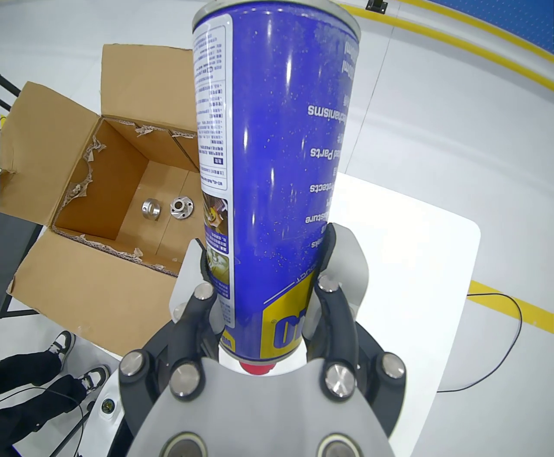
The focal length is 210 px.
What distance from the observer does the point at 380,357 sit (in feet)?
0.23

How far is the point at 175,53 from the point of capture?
0.32 m

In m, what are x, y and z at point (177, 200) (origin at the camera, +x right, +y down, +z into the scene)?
(-0.223, -0.063, 0.490)

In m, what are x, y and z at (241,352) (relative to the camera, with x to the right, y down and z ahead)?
(-0.016, 0.065, 0.110)

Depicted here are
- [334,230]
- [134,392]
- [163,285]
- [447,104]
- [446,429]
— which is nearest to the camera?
[134,392]

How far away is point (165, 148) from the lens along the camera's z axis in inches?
16.76

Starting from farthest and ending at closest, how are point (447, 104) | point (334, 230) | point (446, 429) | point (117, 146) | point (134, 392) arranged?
point (447, 104) > point (446, 429) > point (117, 146) > point (334, 230) > point (134, 392)

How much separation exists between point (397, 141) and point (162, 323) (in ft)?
4.44

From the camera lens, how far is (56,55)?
140.3 centimetres

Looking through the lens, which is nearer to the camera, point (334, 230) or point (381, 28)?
point (334, 230)

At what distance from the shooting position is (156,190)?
20.14 inches

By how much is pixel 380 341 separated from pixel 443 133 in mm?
1307

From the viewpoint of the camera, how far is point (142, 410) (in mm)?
57

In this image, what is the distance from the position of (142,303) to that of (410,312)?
1.615 ft

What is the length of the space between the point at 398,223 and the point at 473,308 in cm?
93.1

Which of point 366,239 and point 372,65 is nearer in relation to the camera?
point 366,239

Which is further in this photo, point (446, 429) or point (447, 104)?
point (447, 104)

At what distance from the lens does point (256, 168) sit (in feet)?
0.23

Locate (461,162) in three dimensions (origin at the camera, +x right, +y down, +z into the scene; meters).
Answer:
(1.044, -0.361, 1.096)

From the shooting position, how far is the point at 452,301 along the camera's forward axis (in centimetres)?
41.7

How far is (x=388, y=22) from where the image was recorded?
4.366 feet

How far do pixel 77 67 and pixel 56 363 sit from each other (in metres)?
1.92

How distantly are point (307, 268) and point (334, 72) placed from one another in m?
0.07
